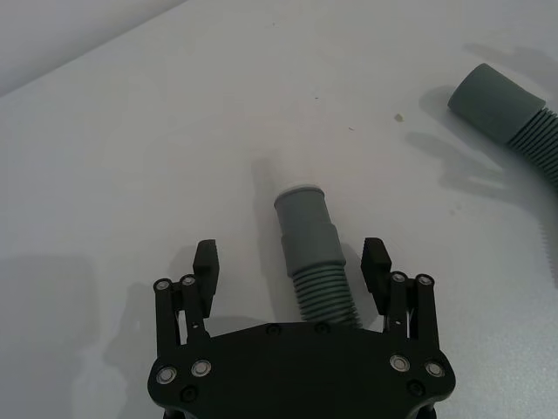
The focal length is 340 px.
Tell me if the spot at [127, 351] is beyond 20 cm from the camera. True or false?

false

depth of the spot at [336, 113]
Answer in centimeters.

20.6 cm

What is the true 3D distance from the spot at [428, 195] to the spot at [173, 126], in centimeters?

14.7 cm

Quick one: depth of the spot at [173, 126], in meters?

0.188 m

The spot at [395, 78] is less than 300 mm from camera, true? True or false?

true

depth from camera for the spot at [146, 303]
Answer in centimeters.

15.2 cm

